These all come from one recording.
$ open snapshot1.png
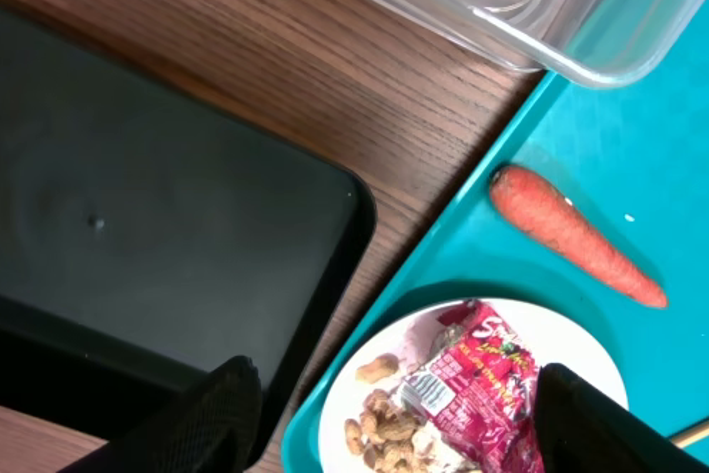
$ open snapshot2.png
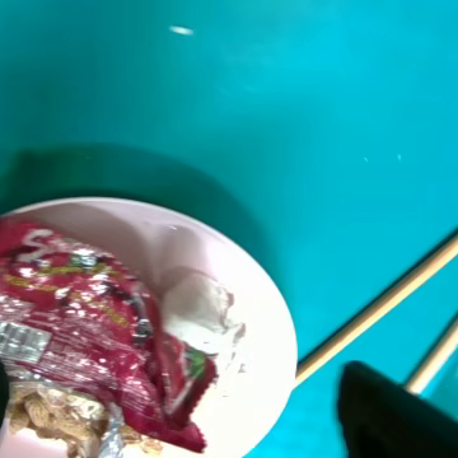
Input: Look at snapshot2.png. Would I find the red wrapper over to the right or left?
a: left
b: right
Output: a
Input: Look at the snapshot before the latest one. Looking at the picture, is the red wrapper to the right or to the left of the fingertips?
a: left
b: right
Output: b
